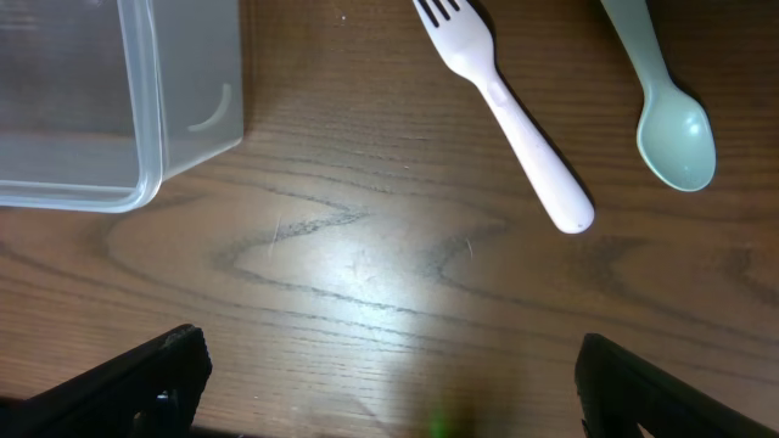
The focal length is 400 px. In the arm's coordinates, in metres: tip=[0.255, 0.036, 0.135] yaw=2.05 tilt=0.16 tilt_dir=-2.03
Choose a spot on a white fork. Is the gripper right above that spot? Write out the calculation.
White fork: at (458, 31)
Spot straight below the gripper: (411, 203)
Gap right in the image ~ 0.021 m
Gap up in the image ~ 0.093 m
Image right, in the arm's axes = (cos(yaw), sin(yaw)) = (cos(2.05), sin(2.05)) = (-0.461, 0.887)
Image up, in the arm's axes = (-sin(yaw), cos(yaw)) = (-0.887, -0.461)
Move = gap right * image right + gap up * image up = 0.021 * (-0.461, 0.887) + 0.093 * (-0.887, -0.461) = (-0.092, -0.024) m
New position = tip + move = (0.255, 0.036) + (-0.092, -0.024) = (0.163, 0.012) m
Distance to move = sqrt((-0.092)**2 + (-0.024)**2) = 0.095 m
Lined up (within 0.02 m)? 0.095 >= 0.02, so no
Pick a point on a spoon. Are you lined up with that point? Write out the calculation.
Spoon: at (674, 138)
Spot straight below the gripper: (411, 203)
Gap right in the image ~ 0.133 m
Gap up in the image ~ 0.041 m
Image right, in the arm's axes = (cos(yaw), sin(yaw)) = (cos(2.05), sin(2.05)) = (-0.461, 0.887)
Image up, in the arm's axes = (-sin(yaw), cos(yaw)) = (-0.887, -0.461)
Move = gap right * image right + gap up * image up = 0.133 * (-0.461, 0.887) + 0.041 * (-0.887, -0.461) = (-0.098, 0.099) m
New position = tip + move = (0.255, 0.036) + (-0.098, 0.099) = (0.157, 0.135) m
Distance to move = sqrt((-0.098)**2 + 0.099**2) = 0.139 m
Lined up (within 0.02 m)? 0.139 >= 0.02, so no
